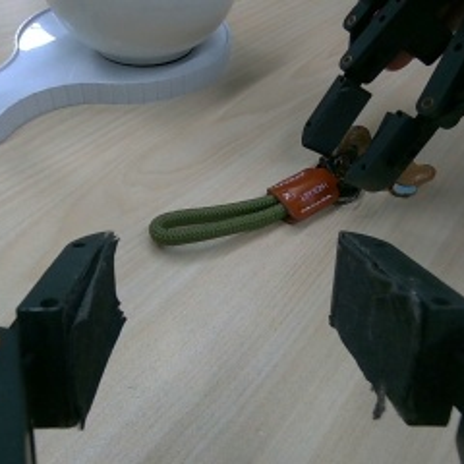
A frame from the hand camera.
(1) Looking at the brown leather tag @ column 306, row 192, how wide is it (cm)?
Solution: A grasp on the brown leather tag @ column 306, row 192 requires a jaw opening of about 2.3 centimetres.
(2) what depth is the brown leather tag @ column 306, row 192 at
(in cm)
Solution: The distance from the camera to the brown leather tag @ column 306, row 192 is 21.4 centimetres.
